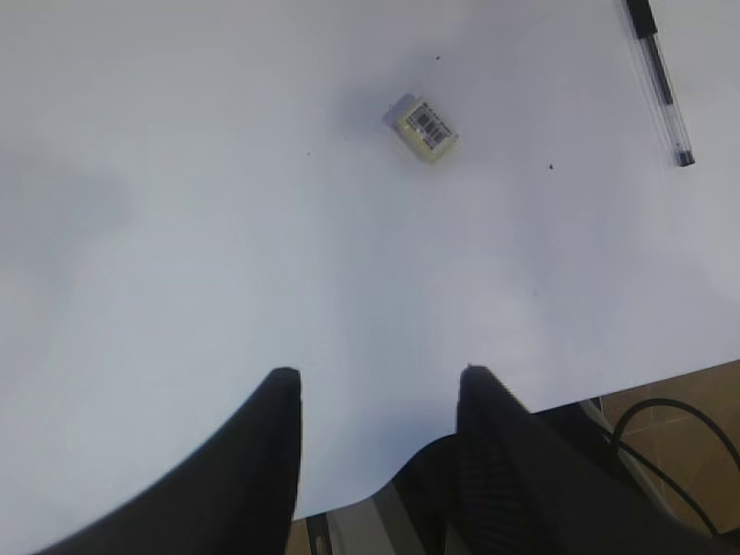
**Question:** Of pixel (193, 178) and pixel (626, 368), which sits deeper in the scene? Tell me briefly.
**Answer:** Looks like pixel (626, 368).

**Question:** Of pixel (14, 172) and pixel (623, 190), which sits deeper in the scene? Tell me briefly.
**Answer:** Looks like pixel (623, 190).

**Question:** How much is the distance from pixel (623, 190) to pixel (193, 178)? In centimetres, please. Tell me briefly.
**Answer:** Roughly 25.7 cm in a straight line.

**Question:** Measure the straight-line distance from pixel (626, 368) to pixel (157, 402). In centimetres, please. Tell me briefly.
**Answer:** Looks like 28.2 cm.

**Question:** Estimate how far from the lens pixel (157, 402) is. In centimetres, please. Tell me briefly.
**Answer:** Somewhere near 31.5 cm.

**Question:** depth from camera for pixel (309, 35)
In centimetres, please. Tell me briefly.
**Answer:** Approximately 32.0 cm.

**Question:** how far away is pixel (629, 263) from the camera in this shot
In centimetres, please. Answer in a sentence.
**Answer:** The camera is 35.7 cm from pixel (629, 263).

